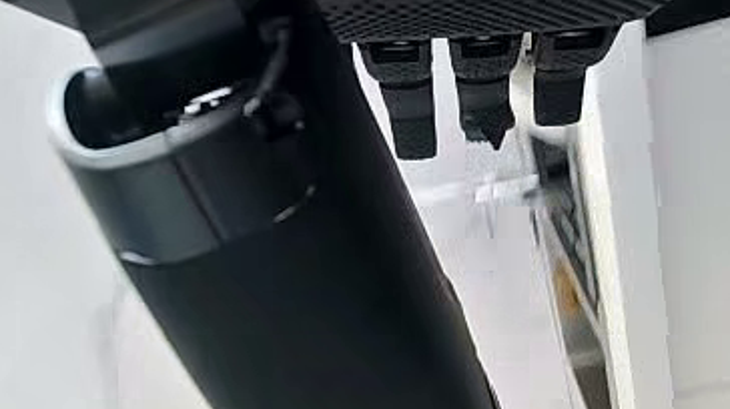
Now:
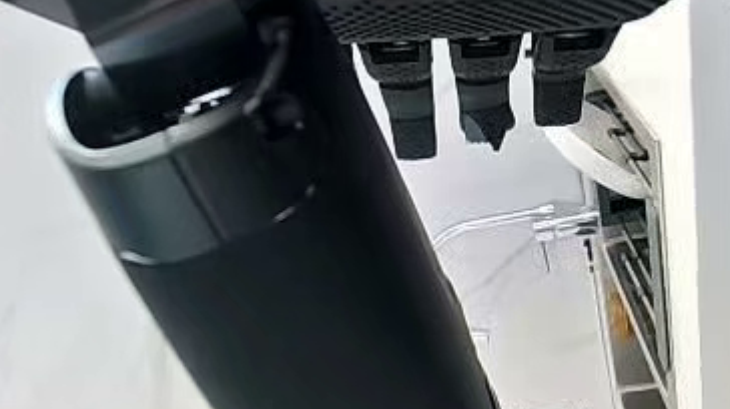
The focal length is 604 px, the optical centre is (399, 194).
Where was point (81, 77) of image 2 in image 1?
on the gripper
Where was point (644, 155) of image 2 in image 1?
hidden
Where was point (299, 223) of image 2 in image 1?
on the gripper
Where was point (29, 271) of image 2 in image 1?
out of view
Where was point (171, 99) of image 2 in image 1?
on the gripper
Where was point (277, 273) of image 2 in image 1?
on the gripper
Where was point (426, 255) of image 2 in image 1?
on the gripper
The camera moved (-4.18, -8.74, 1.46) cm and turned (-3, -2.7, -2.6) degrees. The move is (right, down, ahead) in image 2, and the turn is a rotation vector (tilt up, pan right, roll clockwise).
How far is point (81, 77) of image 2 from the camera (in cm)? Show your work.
In image 1: it moves with the camera, so can't triangulate
Estimated depth ~ 6.7 cm
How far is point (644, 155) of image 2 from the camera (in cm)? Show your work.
In image 1: hidden, so can't triangulate
Estimated depth ~ 62.5 cm
